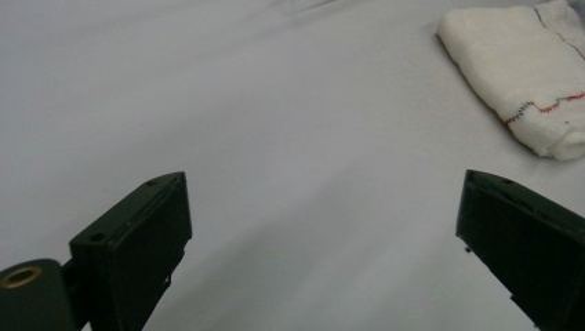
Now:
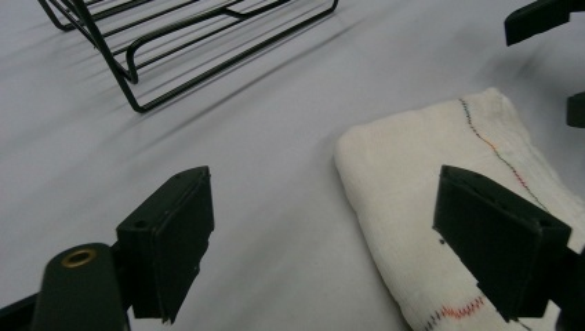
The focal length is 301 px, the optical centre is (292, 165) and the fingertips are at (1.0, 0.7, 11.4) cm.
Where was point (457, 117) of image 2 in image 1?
[531, 16]
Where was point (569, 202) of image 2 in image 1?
out of view
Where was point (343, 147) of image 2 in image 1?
[447, 17]
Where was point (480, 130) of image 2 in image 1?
[549, 26]
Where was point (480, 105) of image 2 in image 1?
[549, 11]
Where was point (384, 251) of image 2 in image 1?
[483, 75]
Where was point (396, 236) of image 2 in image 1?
[492, 66]
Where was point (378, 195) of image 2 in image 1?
[478, 44]
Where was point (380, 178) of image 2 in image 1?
[477, 36]
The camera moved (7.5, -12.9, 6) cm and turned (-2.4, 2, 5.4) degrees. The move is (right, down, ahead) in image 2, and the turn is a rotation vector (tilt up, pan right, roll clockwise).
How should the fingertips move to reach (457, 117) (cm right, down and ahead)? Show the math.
Same point in image 1: (531, 16)
Lens distortion: small
Corrected for the turn = (531, 16) rotated by (2.4, -2, -5.4) degrees = (504, -17)
Shift in y = -17 - 117 = -134 px
Pixels from centre = -17 - 165 = -182 px
Depth = (focal length * move down - pixels from centre * move ahead) / shift = (301 * (-12.9) - (-182) * 6) / (-134) = (-3882.9 - (-1092)) / (-134) = -2790.9 / (-134) = 20.8 cm
Right of the camera = (x - centre x) * depth / focal length = (457 - 292) * 20.8 / 301 = 11.4 cm
Down from the camera = (y - centre y) * depth / focal length = (117 - 165) * 20.8 / 301 = -3.3 cm
Offset = (right, down, depth) - fingertips = (11.4, -3.3, 20.8) - (1.0, 0.7, 11.4) = (10.4, -4.0, 9.4) cm
Is that point where the fingertips would close? no
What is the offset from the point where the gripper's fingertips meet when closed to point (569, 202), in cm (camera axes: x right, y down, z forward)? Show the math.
Same point in image 1: out of view, so can't triangulate
Depth ≈ 18.3 cm
Right of the camera ≈ 17.0 cm
Down from the camera ≈ 2.2 cm
Offset = (right, down, depth) - fingertips = (17.0, 2.2, 18.3) - (1.0, 0.7, 11.4) = (16.0, 1.5, 6.9) cm
Is that point where the fingertips would close? no
